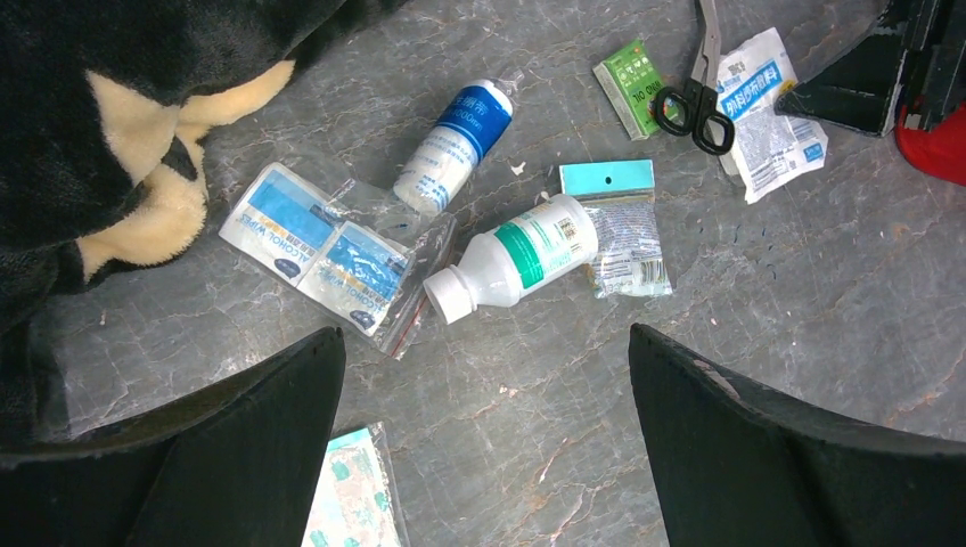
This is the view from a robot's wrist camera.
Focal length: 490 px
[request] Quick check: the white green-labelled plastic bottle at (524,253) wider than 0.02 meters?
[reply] yes
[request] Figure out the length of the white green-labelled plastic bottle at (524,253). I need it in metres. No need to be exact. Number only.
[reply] 0.10
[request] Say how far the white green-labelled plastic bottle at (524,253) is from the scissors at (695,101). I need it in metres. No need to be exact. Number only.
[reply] 0.17
